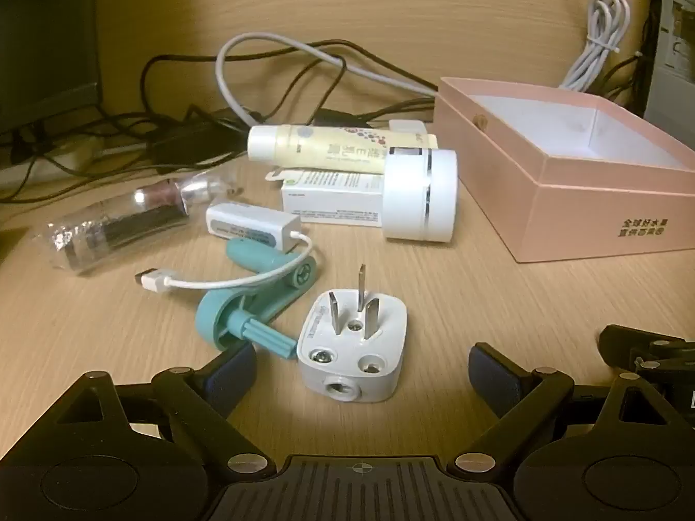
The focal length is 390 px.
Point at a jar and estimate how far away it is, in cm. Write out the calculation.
Position in the image: (422, 196)
Edge pixels: (416, 240), (422, 148)
Size in pixels = sqrt((422 - 416)**2 + (240 - 148)**2) = 92 px
Actual size ~ 5.0 cm
Depth = focal length * actual size / size in pixels = 390 * 5.0 / 92 = 21.2 cm
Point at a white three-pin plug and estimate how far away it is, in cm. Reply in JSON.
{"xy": [353, 348], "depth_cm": 13.9}
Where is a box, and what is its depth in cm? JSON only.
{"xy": [613, 211], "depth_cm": 19.2}
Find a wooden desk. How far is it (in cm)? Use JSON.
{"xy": [463, 310], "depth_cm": 18.4}
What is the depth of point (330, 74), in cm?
36.8
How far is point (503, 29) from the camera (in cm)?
34.5
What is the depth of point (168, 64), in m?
0.340
